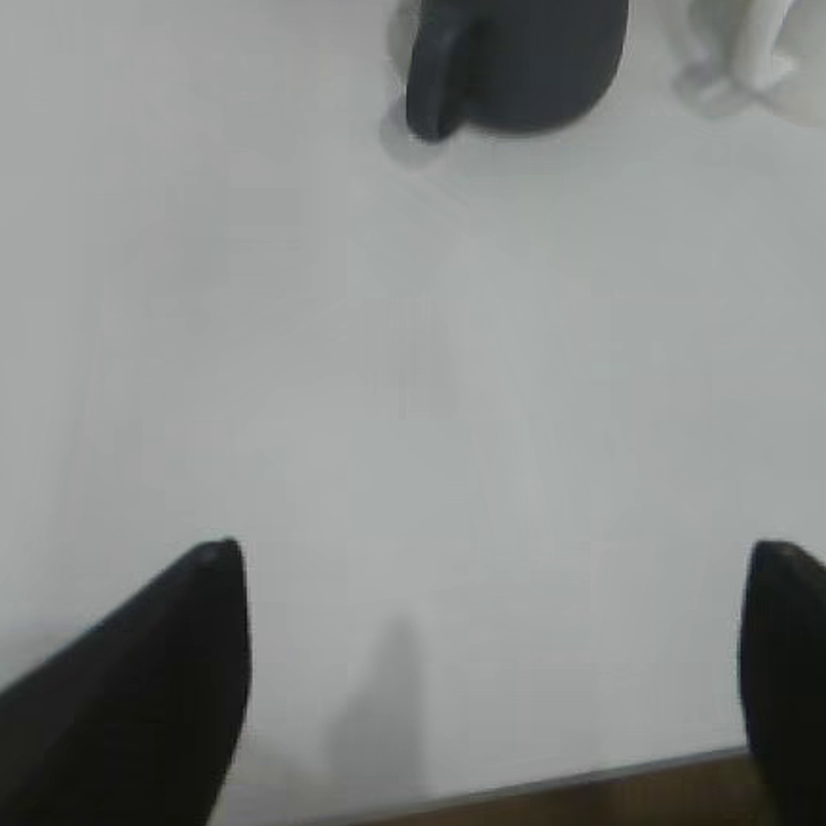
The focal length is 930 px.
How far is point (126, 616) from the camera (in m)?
0.096
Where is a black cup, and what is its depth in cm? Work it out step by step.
Position in the image: (526, 10)
Opposite edges: (418, 37), (623, 37)
Apparent size = 623 - 418 = 205 px
True size ~ 8.0 cm
Distance = focal length * true size / apparent size = 930 * 8.0 / 205 = 36.3 cm
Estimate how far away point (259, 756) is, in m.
0.262
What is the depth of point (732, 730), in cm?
26.7
